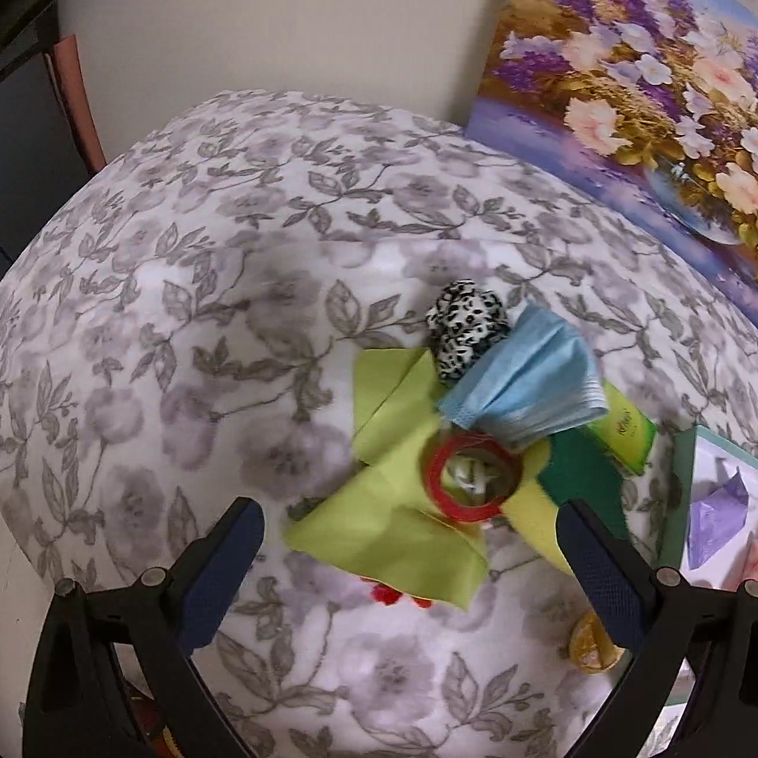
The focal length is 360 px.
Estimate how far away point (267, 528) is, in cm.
19.8
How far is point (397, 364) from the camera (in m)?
0.24
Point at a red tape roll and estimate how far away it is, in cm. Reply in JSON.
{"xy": [466, 514], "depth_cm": 19.9}
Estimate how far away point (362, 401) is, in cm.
23.3
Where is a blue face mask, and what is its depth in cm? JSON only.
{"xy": [533, 387], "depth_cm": 19.1}
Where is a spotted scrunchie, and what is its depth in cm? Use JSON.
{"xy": [466, 321], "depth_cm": 22.1}
